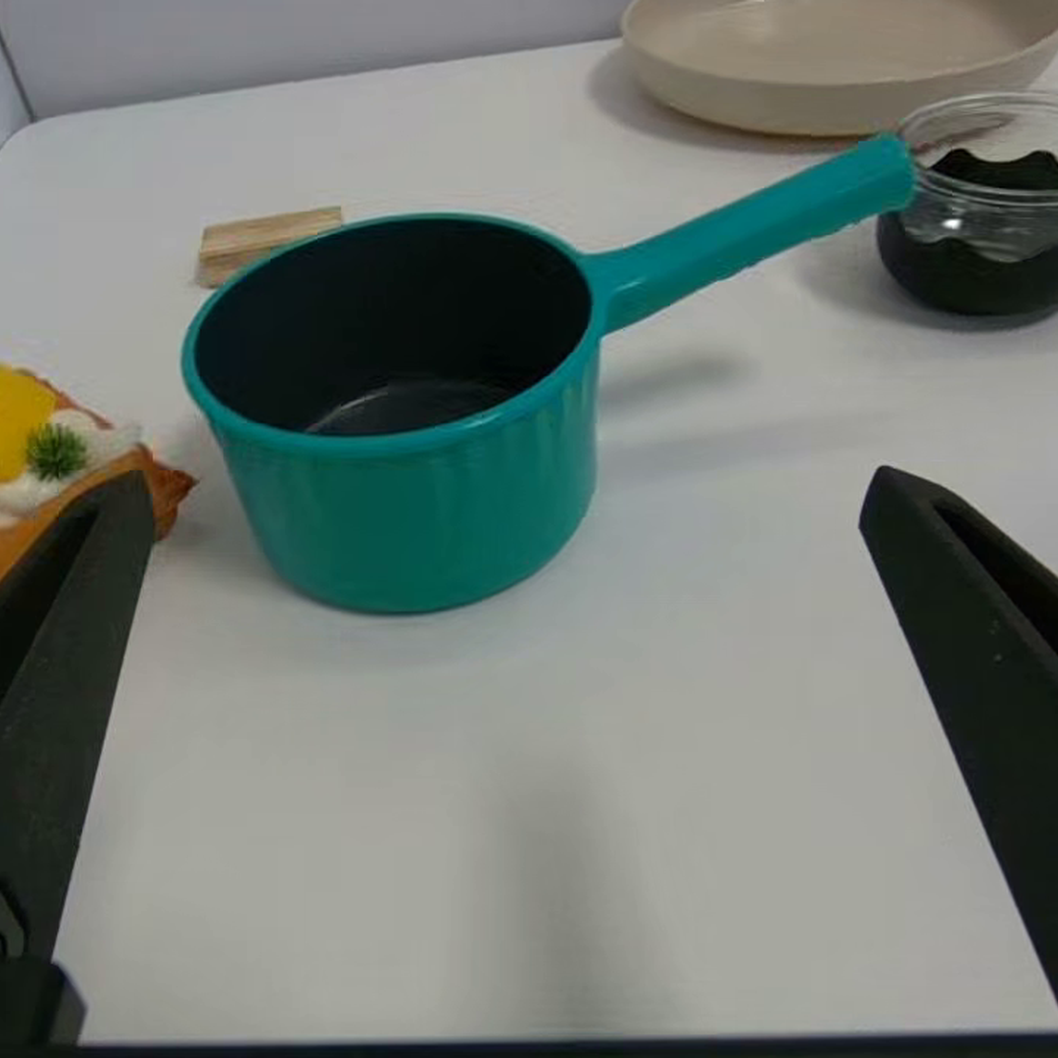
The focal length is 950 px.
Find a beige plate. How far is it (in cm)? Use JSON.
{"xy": [855, 85], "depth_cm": 40.0}
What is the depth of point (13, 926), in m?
0.076
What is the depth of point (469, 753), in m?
0.224
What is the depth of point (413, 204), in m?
0.442
